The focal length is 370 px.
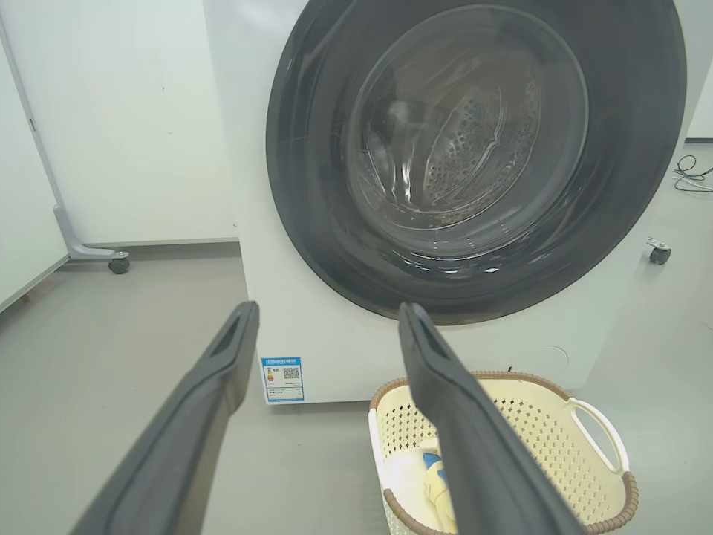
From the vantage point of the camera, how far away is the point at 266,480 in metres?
0.56

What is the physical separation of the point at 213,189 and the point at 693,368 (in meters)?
1.28

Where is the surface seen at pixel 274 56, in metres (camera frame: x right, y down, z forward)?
(-0.091, -0.233, 0.387)

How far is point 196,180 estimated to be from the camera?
1089 millimetres

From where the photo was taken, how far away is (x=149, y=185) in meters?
1.08

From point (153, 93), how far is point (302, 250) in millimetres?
827

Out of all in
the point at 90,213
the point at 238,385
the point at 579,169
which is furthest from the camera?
the point at 90,213

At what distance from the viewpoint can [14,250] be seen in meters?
0.88

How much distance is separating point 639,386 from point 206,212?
3.905 ft

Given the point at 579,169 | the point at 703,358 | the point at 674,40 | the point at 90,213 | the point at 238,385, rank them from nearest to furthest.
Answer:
the point at 238,385
the point at 674,40
the point at 579,169
the point at 703,358
the point at 90,213

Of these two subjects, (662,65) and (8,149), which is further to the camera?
(8,149)

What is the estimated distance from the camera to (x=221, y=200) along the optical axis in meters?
1.13

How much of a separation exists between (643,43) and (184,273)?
115.3 cm

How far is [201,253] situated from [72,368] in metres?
0.56

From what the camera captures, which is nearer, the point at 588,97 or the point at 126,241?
the point at 588,97

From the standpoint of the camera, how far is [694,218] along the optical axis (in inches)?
60.12

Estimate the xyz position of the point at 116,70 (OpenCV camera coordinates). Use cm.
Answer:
(-64.9, -53.4, 91.0)

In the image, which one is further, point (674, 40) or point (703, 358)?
point (703, 358)

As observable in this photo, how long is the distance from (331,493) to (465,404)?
1.868 feet

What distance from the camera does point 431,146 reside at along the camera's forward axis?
500 millimetres

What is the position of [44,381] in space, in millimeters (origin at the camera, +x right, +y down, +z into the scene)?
(-666, 246, 718)

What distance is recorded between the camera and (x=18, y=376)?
0.73m

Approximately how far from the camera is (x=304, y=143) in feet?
1.38
